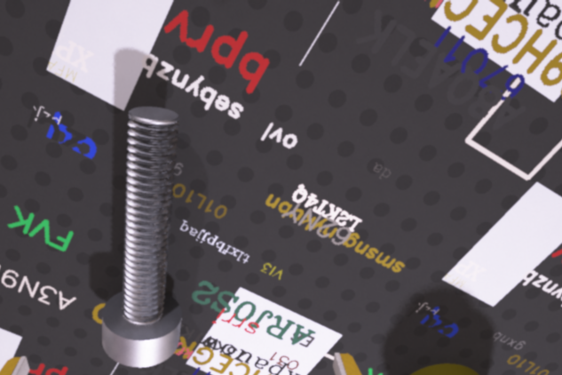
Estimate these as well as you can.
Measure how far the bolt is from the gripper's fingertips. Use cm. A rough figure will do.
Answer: Roughly 8 cm
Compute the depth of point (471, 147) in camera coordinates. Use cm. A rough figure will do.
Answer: Roughly 19 cm
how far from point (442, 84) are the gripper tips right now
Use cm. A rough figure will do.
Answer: Roughly 15 cm
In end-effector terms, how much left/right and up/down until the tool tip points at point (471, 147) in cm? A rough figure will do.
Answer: 12 cm to the right and 2 cm up
